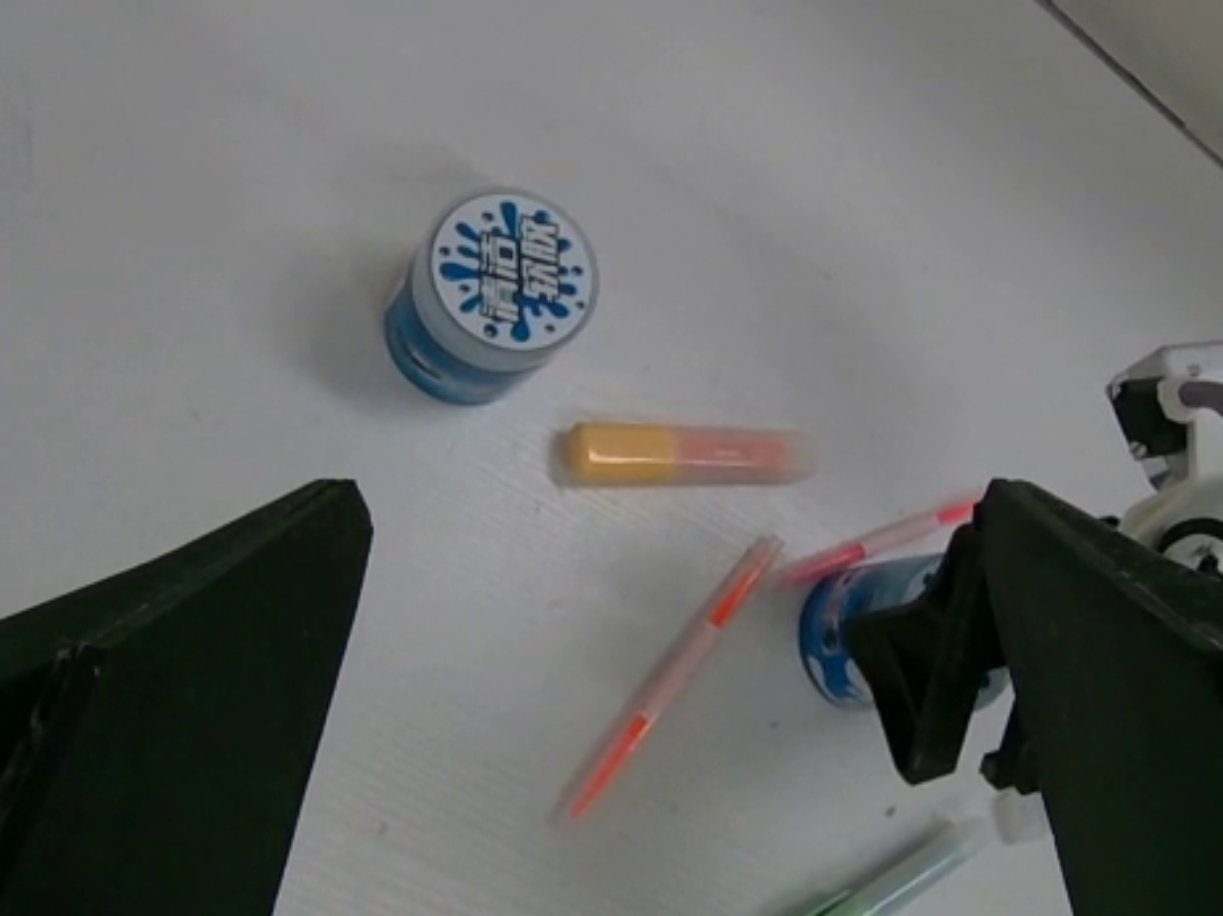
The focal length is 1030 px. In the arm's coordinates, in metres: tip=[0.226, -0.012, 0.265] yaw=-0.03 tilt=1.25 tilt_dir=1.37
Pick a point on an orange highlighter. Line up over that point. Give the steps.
Orange highlighter: at (603, 454)
Spot straight below the gripper: (370, 634)
Error right in the image: about 0.083 m
Error up in the image: about 0.074 m
Image right, in the arm's axes = (cos(yaw), sin(yaw)) = (cos(-0.03), sin(-0.03)) = (1.000, -0.030)
Image up, in the arm's axes = (-sin(yaw), cos(yaw)) = (0.030, 1.000)
Move = error right * image right + error up * image up = 0.083 * (1.000, -0.030) + 0.074 * (0.030, 1.000) = (0.085, 0.072) m
New position = tip + move = (0.226, -0.012) + (0.085, 0.072) = (0.311, 0.060) m
Distance to move = sqrt(0.085^2 + 0.072^2) = 0.111 m
Lined up before moving (within 0.02 m)? 0.111 >= 0.02, so no
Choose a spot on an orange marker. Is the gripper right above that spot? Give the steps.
Orange marker: at (671, 675)
Spot straight below the gripper: (370, 634)
Error right in the image: about 0.120 m
Error up in the image: about -0.012 m
Image right, in the arm's axes = (cos(yaw), sin(yaw)) = (cos(-0.03), sin(-0.03)) = (1.000, -0.030)
Image up, in the arm's axes = (-sin(yaw), cos(yaw)) = (0.030, 1.000)
Move = error right * image right + error up * image up = 0.120 * (1.000, -0.030) + (-0.012) * (0.030, 1.000) = (0.120, -0.016) m
New position = tip + move = (0.226, -0.012) + (0.120, -0.016) = (0.346, -0.028) m
Distance to move = sqrt(0.120^2 + (-0.016)^2) = 0.121 m
Lined up (within 0.02 m)? 0.121 >= 0.02, so no
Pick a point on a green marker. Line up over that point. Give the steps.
Green marker: at (848, 914)
Spot straight below the gripper: (370, 634)
Error right in the image: about 0.198 m
Error up in the image: about -0.107 m
Image right, in the arm's axes = (cos(yaw), sin(yaw)) = (cos(-0.03), sin(-0.03)) = (1.000, -0.030)
Image up, in the arm's axes = (-sin(yaw), cos(yaw)) = (0.030, 1.000)
Move = error right * image right + error up * image up = 0.198 * (1.000, -0.030) + (-0.107) * (0.030, 1.000) = (0.195, -0.113) m
New position = tip + move = (0.226, -0.012) + (0.195, -0.113) = (0.421, -0.125) m
Distance to move = sqrt(0.195^2 + (-0.113)^2) = 0.225 m
Lined up before moving (within 0.02 m)? 0.225 >= 0.02, so no
